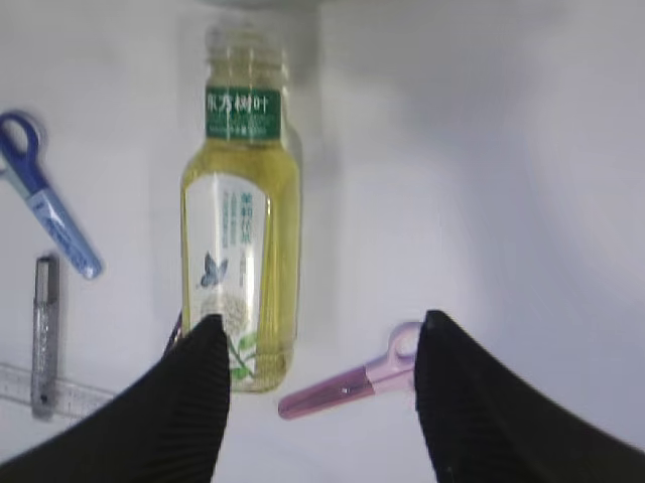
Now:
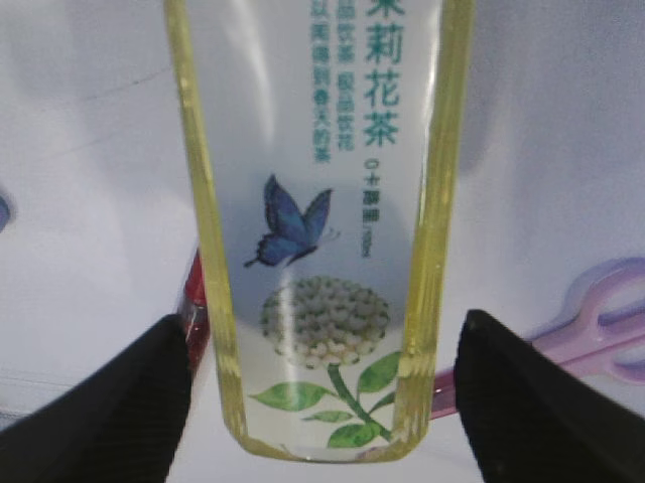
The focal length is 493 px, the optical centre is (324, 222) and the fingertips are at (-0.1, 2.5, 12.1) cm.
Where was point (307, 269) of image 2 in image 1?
[218, 289]
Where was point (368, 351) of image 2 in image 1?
[242, 329]
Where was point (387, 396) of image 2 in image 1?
[251, 354]
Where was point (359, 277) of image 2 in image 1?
[239, 295]
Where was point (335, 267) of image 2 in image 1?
[229, 289]
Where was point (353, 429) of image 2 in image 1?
[236, 370]
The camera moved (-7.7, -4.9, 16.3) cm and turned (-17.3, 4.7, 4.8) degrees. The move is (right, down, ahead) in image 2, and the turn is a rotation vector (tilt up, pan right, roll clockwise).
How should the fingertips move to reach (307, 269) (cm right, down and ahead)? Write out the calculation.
Match in image 1: (218, 289)
Lens distortion: small
Corrected for the turn = (218, 289) rotated by (17.3, -4.7, -4.8) degrees = (174, 150)
Disparity in x = 174 - 307 = -133 px
Pixels from centre = 174 - 324 = -150 px
Depth = (focal length * move right - pixels from centre * move ahead) / disparity = (493 * (-7.7) - (-150) * 16.3) / (-133) = (-3796.1 - (-2445)) / (-133) = -1351.1 / (-133) = 10.2 cm
Right of the camera = (x - centre x) * depth / focal length = (307 - 324) * 10.2 / 493 = -0.4 cm
Down from the camera = (y - centre y) * depth / focal length = (269 - 222) * 10.2 / 493 = 1.0 cm
From the fingertips = (right, down, depth) - fingertips = (-0.4, 1.0, 10.2) - (-0.1, 2.5, 12.1) = (-0.3, -1.5, -1.9) cm
Between the fingers? no
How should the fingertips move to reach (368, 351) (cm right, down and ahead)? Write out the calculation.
Match in image 1: (242, 329)
Lens distortion: small
Corrected for the turn = (242, 329) rotated by (17.3, -4.7, -4.8) degrees = (205, 187)
Disparity in y = 187 - 351 = -164 px
Pixels from centre = 187 - 222 = -35 px
Depth = (focal length * move down - pixels from centre * move ahead) / disparity = (493 * (-4.9) - (-35) * 16.3) / (-164) = (-2415.7 - (-570.5)) / (-164) = -1845.2 / (-164) = 11.3 cm
Right of the camera = (x - centre x) * depth / focal length = (368 - 324) * 11.3 / 493 = 1.0 cm
Down from the camera = (y - centre y) * depth / focal length = (351 - 222) * 11.3 / 493 = 3.0 cm
From the fingertips = (right, down, depth) - fingertips = (1.0, 3.0, 11.3) - (-0.1, 2.5, 12.1) = (1.1, 0.5, -0.8) cm
Between the fingers? yes
